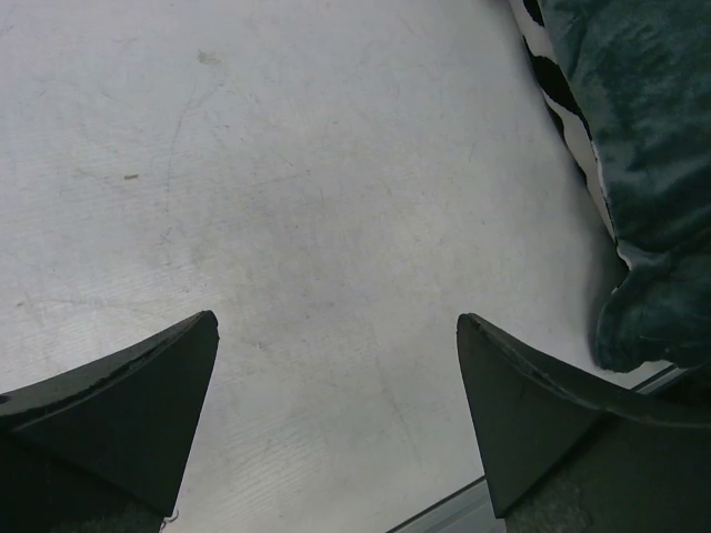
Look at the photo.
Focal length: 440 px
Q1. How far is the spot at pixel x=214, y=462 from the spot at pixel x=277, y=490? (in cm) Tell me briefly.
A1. It's about 5.4 cm.

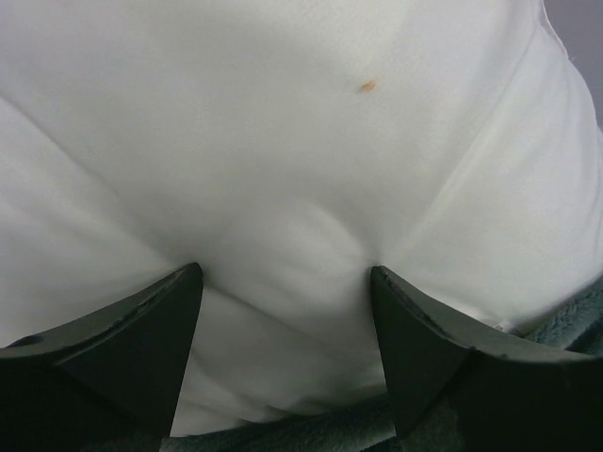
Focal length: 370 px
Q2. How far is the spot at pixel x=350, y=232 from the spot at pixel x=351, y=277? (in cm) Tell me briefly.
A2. It's about 1.9 cm.

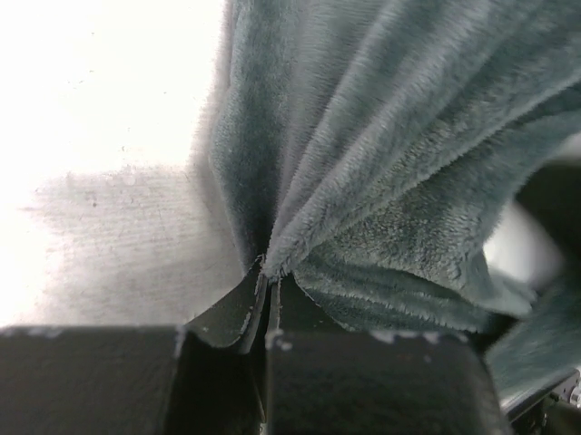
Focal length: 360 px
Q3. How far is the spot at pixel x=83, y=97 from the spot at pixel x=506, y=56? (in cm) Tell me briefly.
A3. It's about 16.4 cm.

